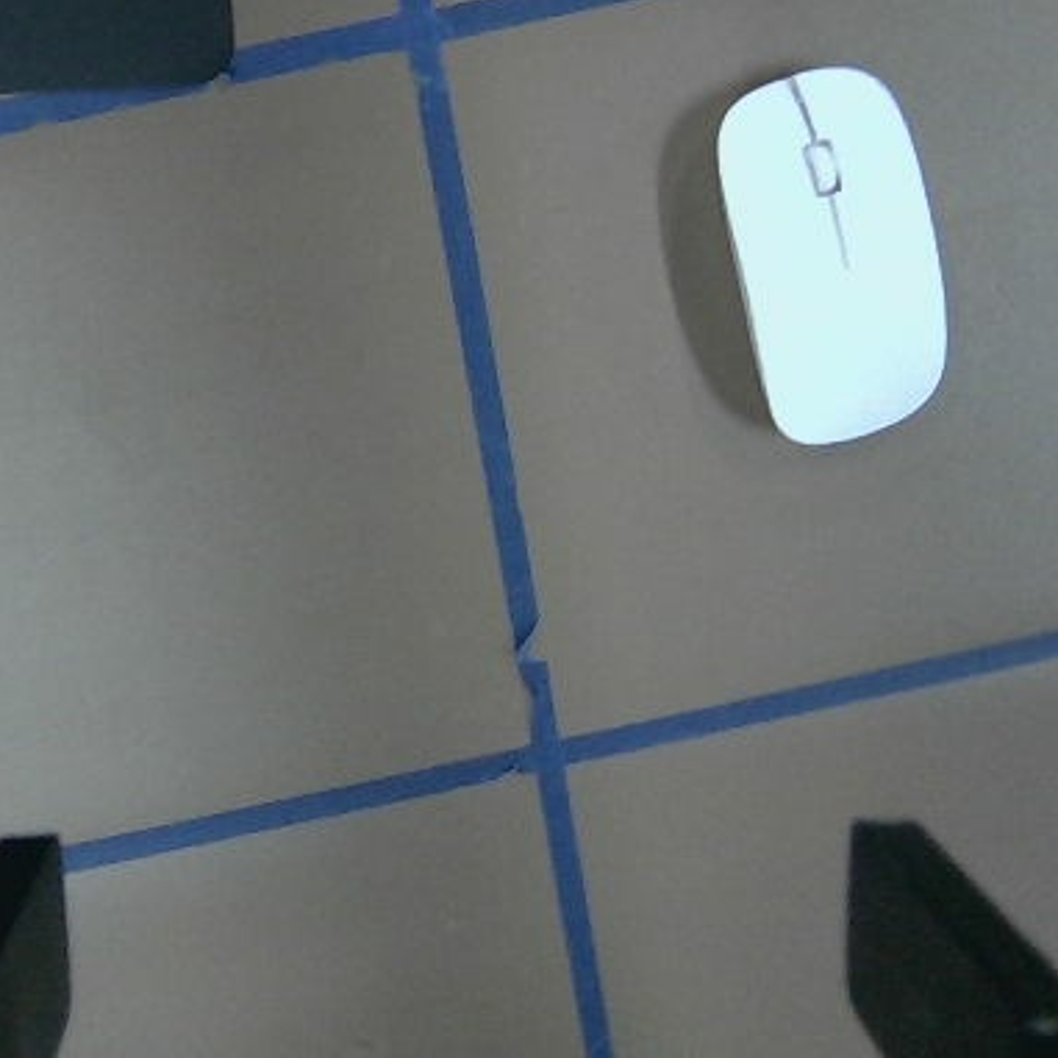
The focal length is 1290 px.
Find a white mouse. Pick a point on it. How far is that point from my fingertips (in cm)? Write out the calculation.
Where the fingertips would meet: pixel (447, 856), depth ≈ 16.0 cm
White mouse: pixel (826, 195), depth ≈ 37.4 cm
Ahead = object depth - fingertip depth = 37.4 - 16.0 = 21.4 cm
Right of the fingertips ≈ 12.5 cm
Down from the fingertips ≈ -11.4 cm
Distance = sqrt(ahead^2 + right^2 + down^2) = sqrt(21.4^2 + 12.5^2 + (-11.4)^2) = 27.3 cm
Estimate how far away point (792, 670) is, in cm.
43.2
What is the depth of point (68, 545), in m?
0.411
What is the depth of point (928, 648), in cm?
43.3
